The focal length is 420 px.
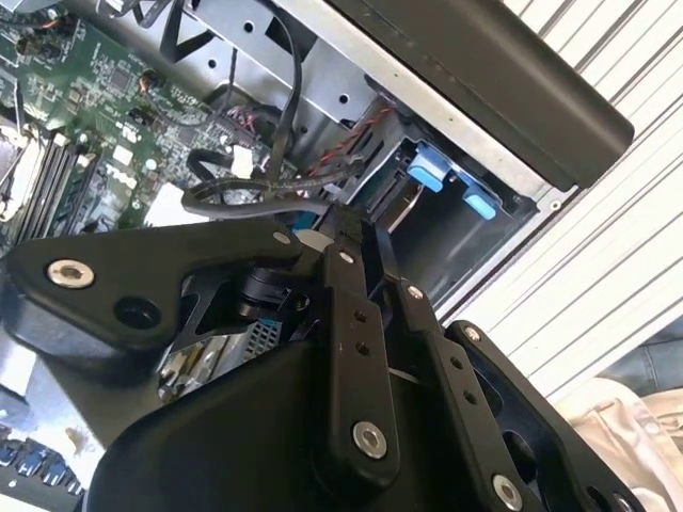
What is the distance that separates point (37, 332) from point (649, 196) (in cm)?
43.2

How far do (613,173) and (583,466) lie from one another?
1.114ft

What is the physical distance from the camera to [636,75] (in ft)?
1.03

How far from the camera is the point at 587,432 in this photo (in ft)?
2.14

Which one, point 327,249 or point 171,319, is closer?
point 171,319

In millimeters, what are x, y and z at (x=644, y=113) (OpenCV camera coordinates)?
(237, -111, 326)

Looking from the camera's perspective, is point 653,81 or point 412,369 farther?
point 653,81

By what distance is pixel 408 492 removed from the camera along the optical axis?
0.07 meters

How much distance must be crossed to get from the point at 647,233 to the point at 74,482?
0.54 meters

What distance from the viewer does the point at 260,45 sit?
21.9 cm

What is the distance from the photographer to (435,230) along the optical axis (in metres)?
0.27

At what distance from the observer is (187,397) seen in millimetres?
66

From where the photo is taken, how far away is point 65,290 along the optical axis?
0.06m

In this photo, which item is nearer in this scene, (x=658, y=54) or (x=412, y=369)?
(x=412, y=369)

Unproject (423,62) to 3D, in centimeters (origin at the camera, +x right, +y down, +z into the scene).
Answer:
(3.1, -7.2, 15.7)

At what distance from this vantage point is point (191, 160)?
215 millimetres

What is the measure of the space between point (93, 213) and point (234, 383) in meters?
0.35

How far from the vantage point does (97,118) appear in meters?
0.32

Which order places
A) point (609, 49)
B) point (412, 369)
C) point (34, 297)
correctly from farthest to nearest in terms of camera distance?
point (609, 49)
point (412, 369)
point (34, 297)

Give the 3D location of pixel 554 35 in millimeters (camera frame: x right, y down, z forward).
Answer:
(154, -159, 302)

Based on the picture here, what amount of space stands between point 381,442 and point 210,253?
0.05m

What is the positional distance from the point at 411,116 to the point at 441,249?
0.09 m

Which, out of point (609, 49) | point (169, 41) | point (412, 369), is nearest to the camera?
point (412, 369)
